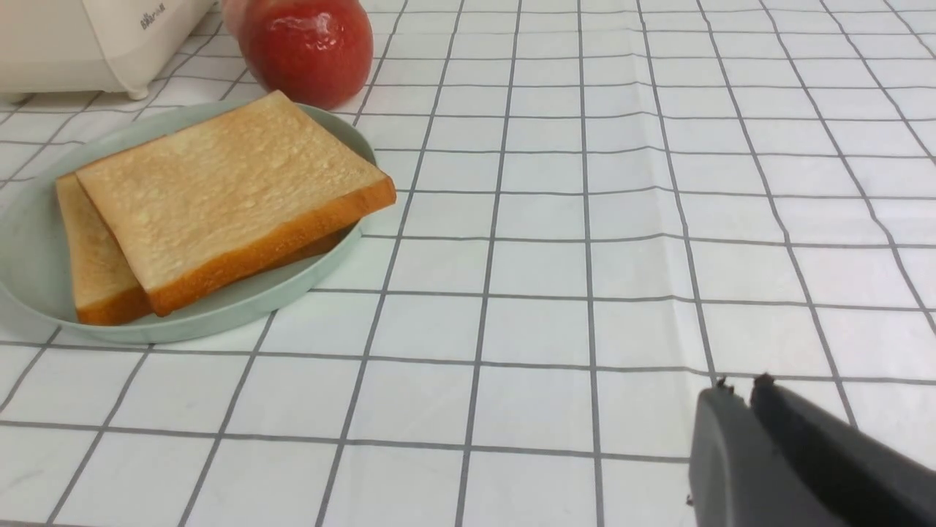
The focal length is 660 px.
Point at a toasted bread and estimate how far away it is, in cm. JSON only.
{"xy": [219, 189], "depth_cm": 31.1}
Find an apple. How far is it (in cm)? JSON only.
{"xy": [307, 47], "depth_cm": 38.7}
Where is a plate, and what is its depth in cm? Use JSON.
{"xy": [30, 293], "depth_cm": 30.6}
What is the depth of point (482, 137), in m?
0.40
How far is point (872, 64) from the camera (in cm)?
42.5
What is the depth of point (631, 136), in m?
0.39
